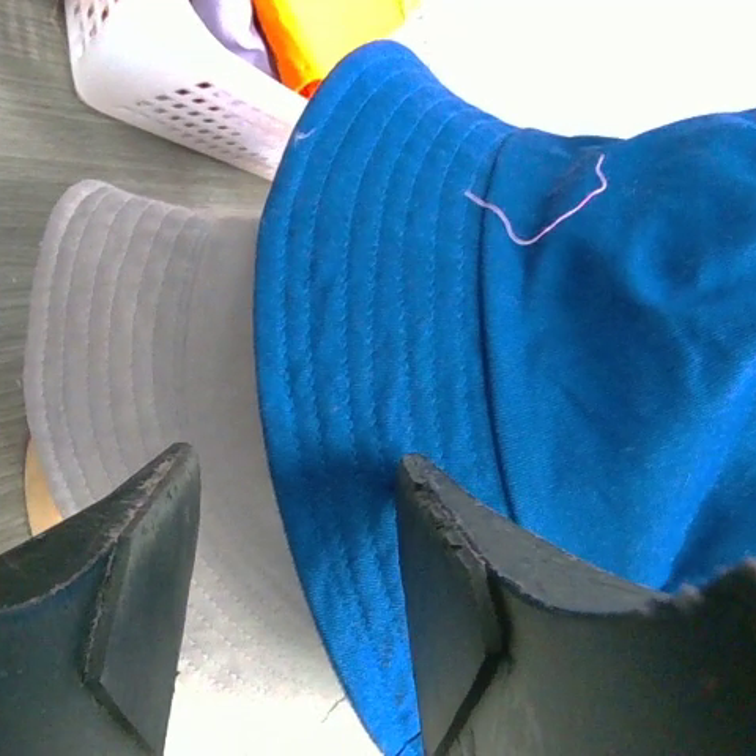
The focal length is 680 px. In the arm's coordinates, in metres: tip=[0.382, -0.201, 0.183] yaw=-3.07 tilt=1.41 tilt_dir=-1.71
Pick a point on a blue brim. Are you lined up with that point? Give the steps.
Blue brim: at (345, 363)
Spot straight below the gripper: (283, 465)
Gap right in the image: about 0.005 m
Gap up in the image: about 0.023 m
Image right, in the arm's axes = (cos(yaw), sin(yaw)) = (cos(-3.07), sin(-3.07)) = (-0.997, -0.072)
Image up, in the arm's axes = (-sin(yaw), cos(yaw)) = (0.072, -0.997)
Move = gap right * image right + gap up * image up = 0.005 * (-0.997, -0.072) + 0.023 * (0.072, -0.997) = (-0.003, -0.023) m
Goal = tip + move = (0.382, -0.201) + (-0.003, -0.023) = (0.379, -0.224) m
Length of the move = sqrt((-0.003)^2 + (-0.023)^2) = 0.023 m
Lined up (within 0.02 m)? 0.023 >= 0.02, so no
